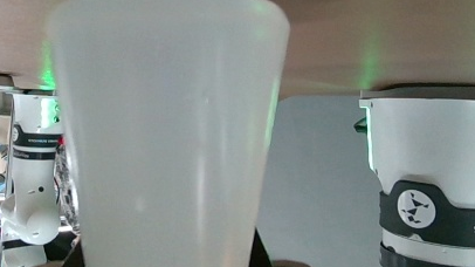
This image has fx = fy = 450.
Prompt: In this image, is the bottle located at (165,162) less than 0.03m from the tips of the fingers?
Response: No.

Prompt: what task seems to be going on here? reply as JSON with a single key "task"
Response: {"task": "handling a cup-like container"}

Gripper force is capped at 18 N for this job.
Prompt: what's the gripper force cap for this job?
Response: The gripper force cap is 18 N.

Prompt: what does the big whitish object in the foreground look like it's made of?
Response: translucent plastic

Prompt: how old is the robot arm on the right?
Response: Can't tell its age from a photo.

